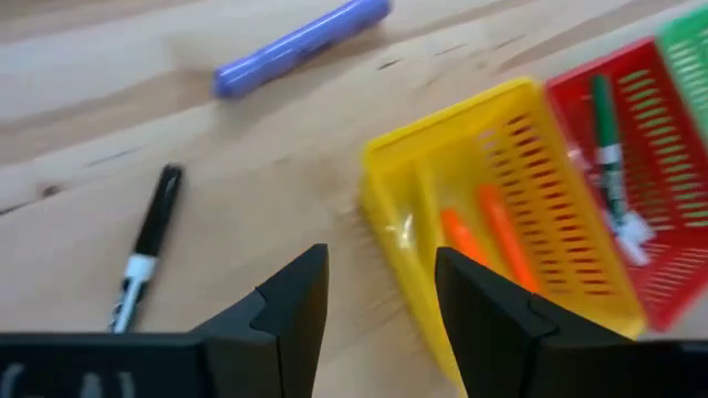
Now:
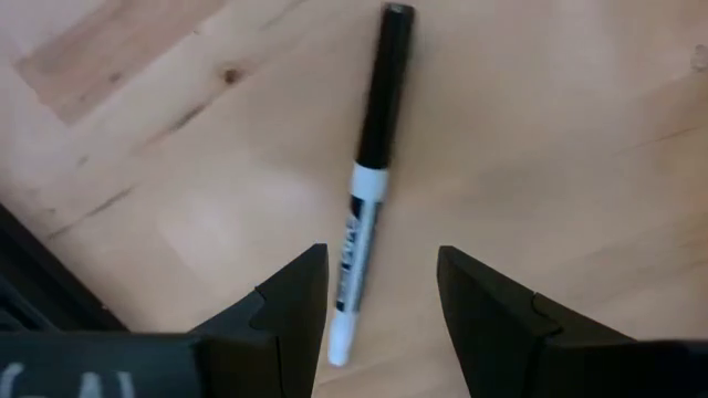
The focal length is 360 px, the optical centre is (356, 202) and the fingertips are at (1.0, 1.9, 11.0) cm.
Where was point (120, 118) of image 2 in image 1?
out of view
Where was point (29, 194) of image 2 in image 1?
out of view
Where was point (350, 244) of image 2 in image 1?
[115, 316]
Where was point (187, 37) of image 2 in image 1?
[23, 162]
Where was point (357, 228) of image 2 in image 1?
[123, 301]
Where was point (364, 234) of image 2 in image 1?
[128, 306]
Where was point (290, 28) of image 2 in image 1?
[103, 170]
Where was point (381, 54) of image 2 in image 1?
[158, 190]
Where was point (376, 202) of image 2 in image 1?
[143, 283]
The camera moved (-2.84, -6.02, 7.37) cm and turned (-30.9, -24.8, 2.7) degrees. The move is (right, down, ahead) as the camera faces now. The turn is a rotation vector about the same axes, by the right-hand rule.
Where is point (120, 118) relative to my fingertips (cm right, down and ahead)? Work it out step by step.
Same point in image 1: out of view, so can't triangulate
Depth by eye ≈ 12.5 cm
Right of the camera = (x − centre x) × depth ÷ focal length = (120 − 356) × 12.5 ÷ 360 = -8.2 cm
Down from the camera = (y − centre y) × depth ÷ focal length = (118 − 202) × 12.5 ÷ 360 = -2.9 cm
From the fingertips = (right, down, depth) − fingertips = (-8.2, -2.9, 12.5) − (1.0, 1.9, 11.0) = (-9.2, -4.8, 1.5) cm
Between the fingers? no
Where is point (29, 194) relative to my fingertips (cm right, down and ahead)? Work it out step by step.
Same point in image 1: out of view, so can't triangulate
Depth by eye ≈ 14.2 cm
Right of the camera ≈ -13.1 cm
Down from the camera ≈ -0.3 cm
From the fingertips = (right, down, depth) − fingertips = (-13.1, -0.3, 14.2) − (1.0, 1.9, 11.0) = (-14.1, -2.2, 3.2) cm
Between the fingers? no
